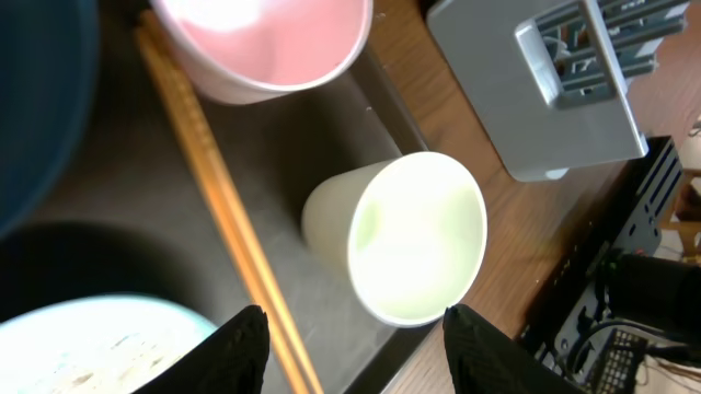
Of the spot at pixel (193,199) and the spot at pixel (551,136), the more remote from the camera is the spot at pixel (551,136).
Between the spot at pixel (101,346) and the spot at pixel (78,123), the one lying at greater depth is the spot at pixel (101,346).
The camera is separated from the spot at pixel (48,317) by 12.6 cm.
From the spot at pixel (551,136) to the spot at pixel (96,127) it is 27.3 cm.
